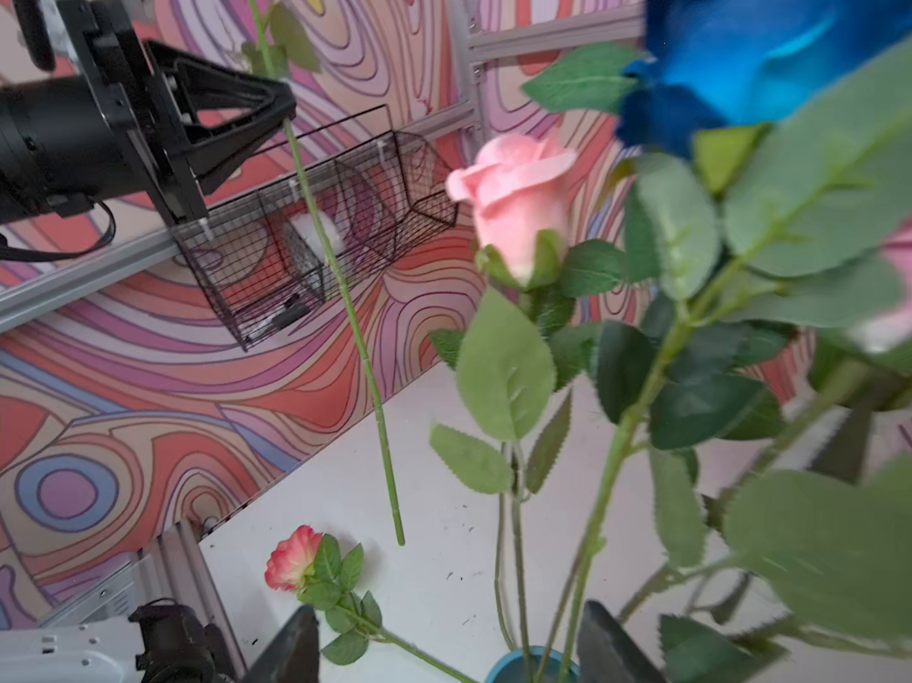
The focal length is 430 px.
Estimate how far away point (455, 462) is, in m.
0.208
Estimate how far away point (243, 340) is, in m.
0.516
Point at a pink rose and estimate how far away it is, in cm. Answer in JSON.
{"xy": [514, 184], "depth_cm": 15.5}
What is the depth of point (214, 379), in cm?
64.0
